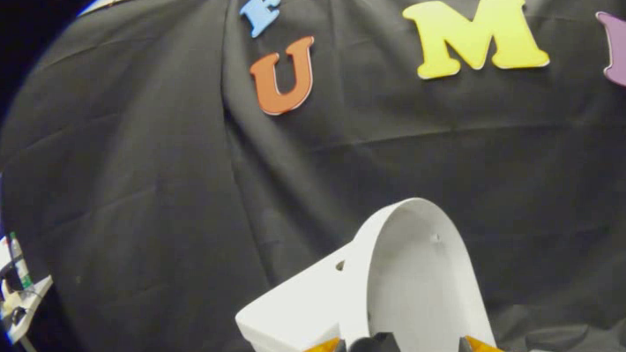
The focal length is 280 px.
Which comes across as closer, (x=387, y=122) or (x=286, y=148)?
(x=387, y=122)

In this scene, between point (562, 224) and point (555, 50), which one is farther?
point (562, 224)

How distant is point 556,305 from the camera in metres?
0.67

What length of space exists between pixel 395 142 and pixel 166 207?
2.934 feet

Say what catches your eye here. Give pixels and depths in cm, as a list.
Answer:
- tank [289,310]: 29.3 cm

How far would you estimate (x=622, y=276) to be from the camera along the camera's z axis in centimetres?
47.1

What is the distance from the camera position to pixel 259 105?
3.914ft

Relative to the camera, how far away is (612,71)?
424mm

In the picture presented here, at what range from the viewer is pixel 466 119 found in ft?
2.54

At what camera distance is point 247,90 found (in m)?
1.19

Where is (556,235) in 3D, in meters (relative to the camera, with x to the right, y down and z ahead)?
(0.784, 0.191, 0.657)

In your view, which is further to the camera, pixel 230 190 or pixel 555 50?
pixel 230 190

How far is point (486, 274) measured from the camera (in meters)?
0.83

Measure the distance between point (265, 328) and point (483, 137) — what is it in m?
0.82

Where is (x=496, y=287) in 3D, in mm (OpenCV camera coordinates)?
(668, 465, 814)

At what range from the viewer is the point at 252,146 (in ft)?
3.96

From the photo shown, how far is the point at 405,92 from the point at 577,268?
0.94m

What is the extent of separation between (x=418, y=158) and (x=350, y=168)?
0.26 metres
